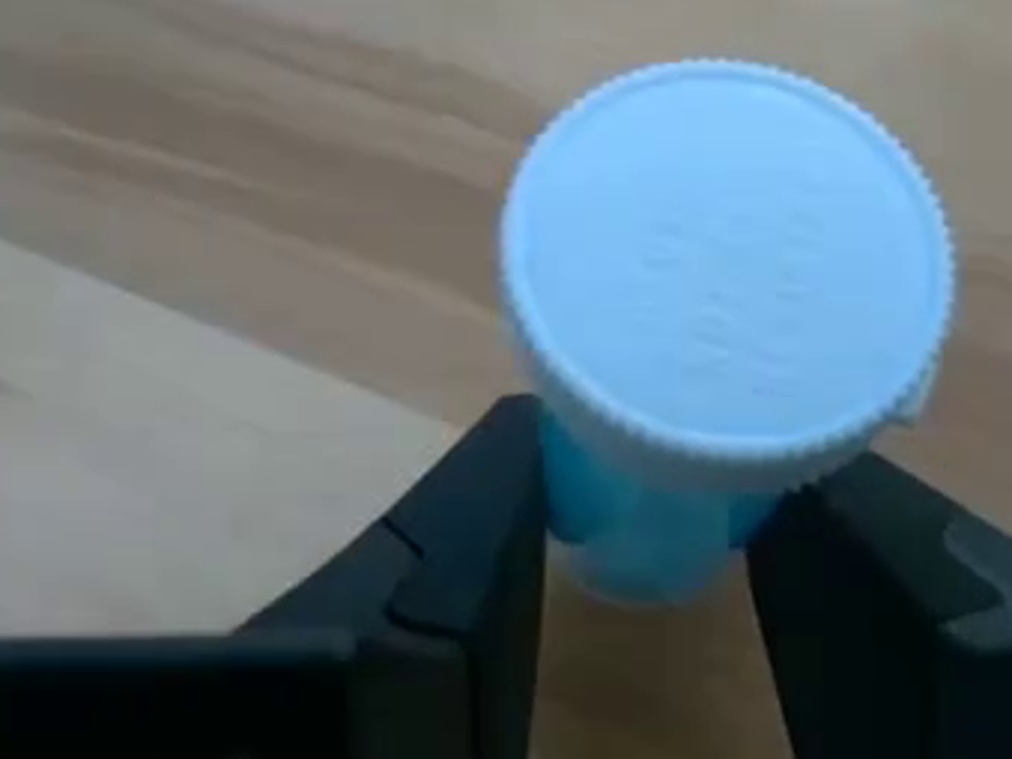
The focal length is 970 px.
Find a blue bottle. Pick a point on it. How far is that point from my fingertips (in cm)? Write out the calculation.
Where the fingertips would meet: pixel (648, 435), depth ≈ 10.9 cm
Blue bottle: pixel (726, 327), depth ≈ 5.5 cm
Ahead = object depth − fingertip depth = 5.5 − 10.9 = -5.4 cm
Right of the fingertips ≈ -0.1 cm
Down from the fingertips ≈ -1.5 cm
Distance = √(ahead² + right² + down²) = √((-5.4)² + (-0.1)² + (-1.5)²) = 5.6 cm
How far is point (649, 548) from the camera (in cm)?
9.0
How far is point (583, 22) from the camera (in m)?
0.159
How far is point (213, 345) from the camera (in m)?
0.136
